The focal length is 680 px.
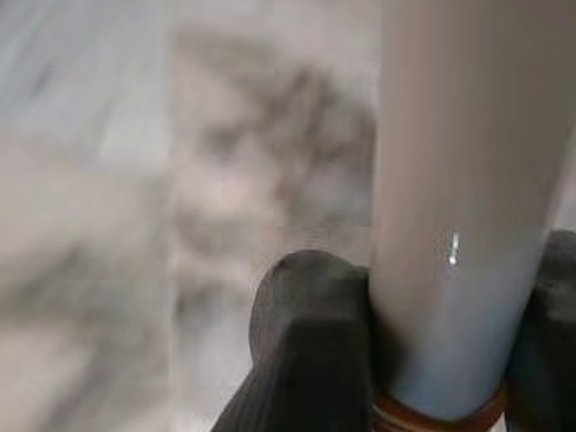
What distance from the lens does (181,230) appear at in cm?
68.0

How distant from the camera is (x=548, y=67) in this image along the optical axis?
0.058m

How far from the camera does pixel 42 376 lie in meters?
0.695

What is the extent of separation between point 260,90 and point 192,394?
0.997 feet

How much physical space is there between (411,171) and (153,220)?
0.636 meters

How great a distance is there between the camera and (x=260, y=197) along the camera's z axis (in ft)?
2.184

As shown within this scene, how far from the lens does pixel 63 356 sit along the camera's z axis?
0.693 m

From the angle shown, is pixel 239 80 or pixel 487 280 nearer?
pixel 487 280

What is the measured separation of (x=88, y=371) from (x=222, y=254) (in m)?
0.175

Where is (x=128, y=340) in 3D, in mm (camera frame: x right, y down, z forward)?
(-154, 122, 681)

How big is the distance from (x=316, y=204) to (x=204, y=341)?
17.3cm

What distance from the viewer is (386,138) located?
0.228 feet

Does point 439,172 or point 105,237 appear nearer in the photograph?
point 439,172

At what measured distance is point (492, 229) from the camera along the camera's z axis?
68mm

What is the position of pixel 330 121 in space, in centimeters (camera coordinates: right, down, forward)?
(4.2, -9.1, 66.0)

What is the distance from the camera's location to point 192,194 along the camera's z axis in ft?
2.233

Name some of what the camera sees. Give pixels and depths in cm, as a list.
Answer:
- cream handle [472, 156]: 6.3 cm

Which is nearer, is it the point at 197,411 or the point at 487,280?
the point at 487,280
